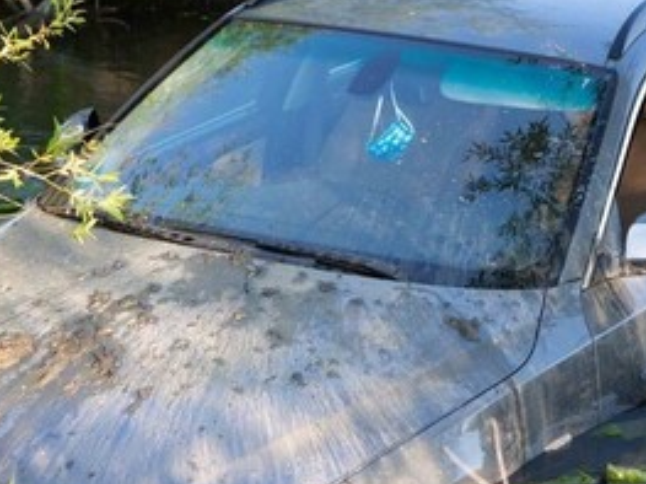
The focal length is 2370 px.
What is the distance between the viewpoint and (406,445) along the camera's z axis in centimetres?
597

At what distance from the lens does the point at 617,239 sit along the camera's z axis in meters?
6.78

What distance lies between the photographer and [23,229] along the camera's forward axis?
23.2 ft

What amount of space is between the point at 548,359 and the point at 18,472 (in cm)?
152

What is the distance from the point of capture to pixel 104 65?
12.9 m

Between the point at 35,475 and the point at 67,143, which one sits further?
the point at 67,143

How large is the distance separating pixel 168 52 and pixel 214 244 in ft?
21.1

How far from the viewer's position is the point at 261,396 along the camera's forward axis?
5982 millimetres

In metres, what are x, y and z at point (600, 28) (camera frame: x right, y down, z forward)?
(0.83, -0.64, 7.09)

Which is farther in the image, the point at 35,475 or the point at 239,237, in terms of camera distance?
the point at 239,237

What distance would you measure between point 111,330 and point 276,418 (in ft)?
2.00

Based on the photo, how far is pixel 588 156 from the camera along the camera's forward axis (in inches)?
268

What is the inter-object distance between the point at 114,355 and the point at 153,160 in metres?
1.12

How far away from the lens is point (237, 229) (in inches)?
267

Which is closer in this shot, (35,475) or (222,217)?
(35,475)

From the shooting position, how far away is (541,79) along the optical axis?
22.9ft

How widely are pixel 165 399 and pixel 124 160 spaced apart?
4.59 feet

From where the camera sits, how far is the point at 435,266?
6.57 m

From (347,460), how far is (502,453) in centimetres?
56

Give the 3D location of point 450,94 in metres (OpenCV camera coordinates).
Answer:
(0.37, -0.43, 6.96)

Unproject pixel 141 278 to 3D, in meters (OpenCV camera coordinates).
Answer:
(-0.50, 0.10, 6.56)
